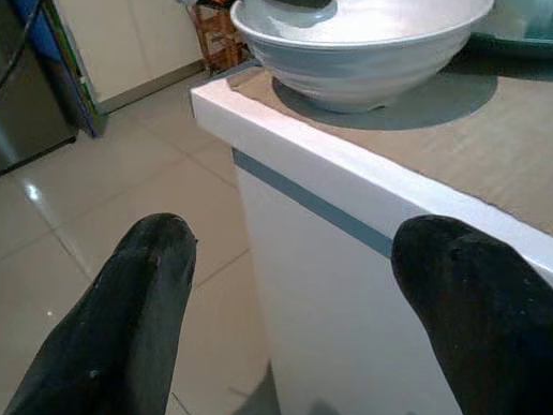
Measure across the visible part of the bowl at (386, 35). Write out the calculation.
Actual size ≈ 12.5 cm
Opposite edges: (250, 47), (472, 28)
Apparent size = sqrt((472 - 250)^2 + (47 - 28)^2) = 223 px
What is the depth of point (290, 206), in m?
0.354
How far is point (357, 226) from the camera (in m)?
0.290
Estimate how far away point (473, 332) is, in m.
0.072
